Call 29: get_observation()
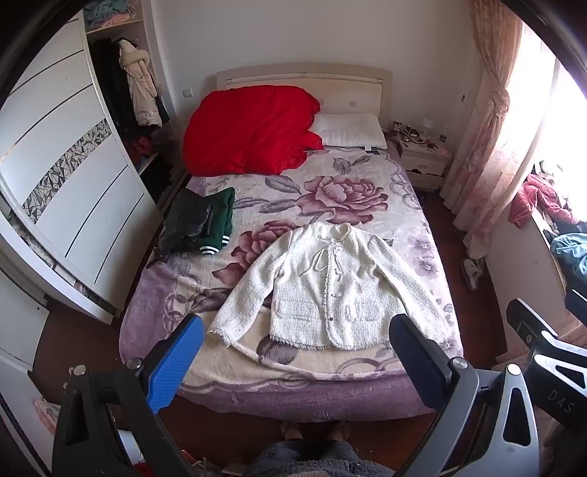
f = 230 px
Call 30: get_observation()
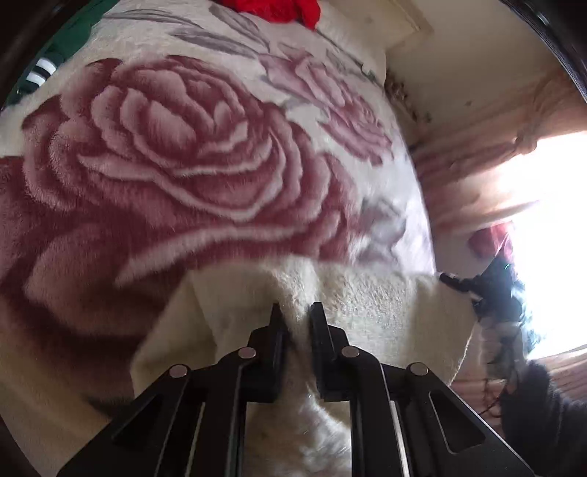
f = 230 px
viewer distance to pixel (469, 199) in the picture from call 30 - 108.9cm.
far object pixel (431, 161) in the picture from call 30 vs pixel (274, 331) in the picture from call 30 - Pixel (431, 161) in the picture from call 30.
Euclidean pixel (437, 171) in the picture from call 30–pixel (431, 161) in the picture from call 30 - 10.0cm.
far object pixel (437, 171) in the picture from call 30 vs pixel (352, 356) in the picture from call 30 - Pixel (437, 171) in the picture from call 30.
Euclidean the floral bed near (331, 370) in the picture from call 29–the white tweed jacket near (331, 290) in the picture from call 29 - 29.7cm.
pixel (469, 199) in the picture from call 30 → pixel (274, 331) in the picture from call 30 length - 152.8cm.
